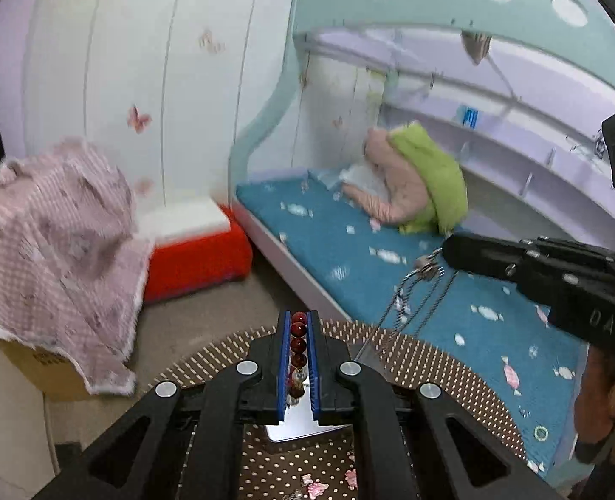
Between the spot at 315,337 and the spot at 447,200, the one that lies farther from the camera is the spot at 447,200.
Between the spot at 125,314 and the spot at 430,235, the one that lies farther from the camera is the spot at 430,235.
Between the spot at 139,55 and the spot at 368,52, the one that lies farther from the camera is the spot at 368,52.
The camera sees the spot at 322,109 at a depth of one thousand four hundred eighty-three millimetres.
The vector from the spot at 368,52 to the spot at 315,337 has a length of one thousand eight hundred eighty-six millimetres.
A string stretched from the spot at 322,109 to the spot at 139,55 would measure one thousand one hundred twenty-nine millimetres.
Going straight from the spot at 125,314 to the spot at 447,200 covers one thousand five hundred forty-nine millimetres.
